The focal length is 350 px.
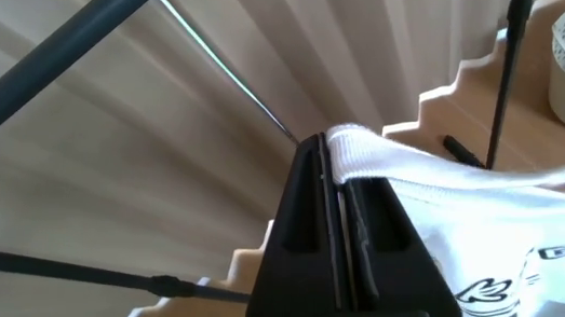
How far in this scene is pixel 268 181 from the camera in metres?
1.15

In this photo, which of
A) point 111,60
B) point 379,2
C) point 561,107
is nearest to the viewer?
point 111,60

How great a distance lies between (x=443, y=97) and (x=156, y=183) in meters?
1.11

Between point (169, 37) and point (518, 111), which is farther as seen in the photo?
point (518, 111)

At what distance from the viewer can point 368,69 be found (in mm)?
981

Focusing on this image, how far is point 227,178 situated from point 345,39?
1.621ft

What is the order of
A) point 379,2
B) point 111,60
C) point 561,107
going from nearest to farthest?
point 111,60
point 379,2
point 561,107

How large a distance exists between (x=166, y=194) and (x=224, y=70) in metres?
0.36

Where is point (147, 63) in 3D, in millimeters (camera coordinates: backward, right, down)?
(-654, -245, -175)

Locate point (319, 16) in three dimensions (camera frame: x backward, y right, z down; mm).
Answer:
(-768, 81, -313)

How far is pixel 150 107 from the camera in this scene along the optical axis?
72.0cm

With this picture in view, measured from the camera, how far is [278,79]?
2.797 feet

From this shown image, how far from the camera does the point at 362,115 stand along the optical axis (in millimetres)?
1153

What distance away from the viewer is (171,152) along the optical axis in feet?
2.74

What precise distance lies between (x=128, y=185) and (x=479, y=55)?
4.090 ft

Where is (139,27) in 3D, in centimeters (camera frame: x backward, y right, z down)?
(-60.7, -24.0, -22.2)

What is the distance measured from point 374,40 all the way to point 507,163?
690mm

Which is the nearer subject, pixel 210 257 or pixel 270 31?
pixel 270 31

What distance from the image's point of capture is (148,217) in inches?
36.85

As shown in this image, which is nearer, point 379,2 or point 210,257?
point 379,2

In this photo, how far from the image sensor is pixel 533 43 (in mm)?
1301

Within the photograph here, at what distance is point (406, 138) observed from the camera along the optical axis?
1.35 meters

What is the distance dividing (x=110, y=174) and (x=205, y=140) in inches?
8.65
